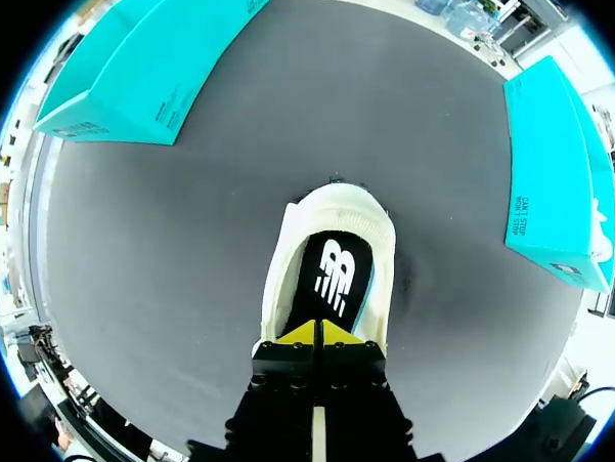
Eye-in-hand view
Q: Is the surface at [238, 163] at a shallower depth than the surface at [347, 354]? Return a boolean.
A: false
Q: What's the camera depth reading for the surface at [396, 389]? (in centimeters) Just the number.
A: 20.0
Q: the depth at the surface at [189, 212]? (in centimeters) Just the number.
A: 20.3
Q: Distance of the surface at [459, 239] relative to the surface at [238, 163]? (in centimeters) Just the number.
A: 24.8
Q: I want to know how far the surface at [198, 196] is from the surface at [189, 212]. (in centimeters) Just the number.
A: 1.9
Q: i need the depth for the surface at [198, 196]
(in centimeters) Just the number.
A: 20.3
